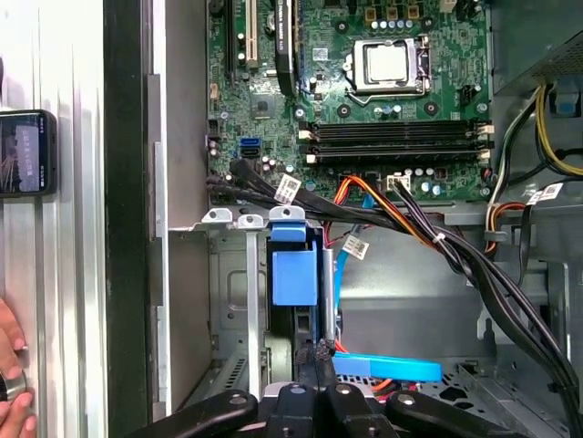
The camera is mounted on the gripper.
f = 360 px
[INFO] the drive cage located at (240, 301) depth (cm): 32.8
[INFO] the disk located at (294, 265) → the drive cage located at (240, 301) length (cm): 17.2
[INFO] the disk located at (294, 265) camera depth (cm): 17.1
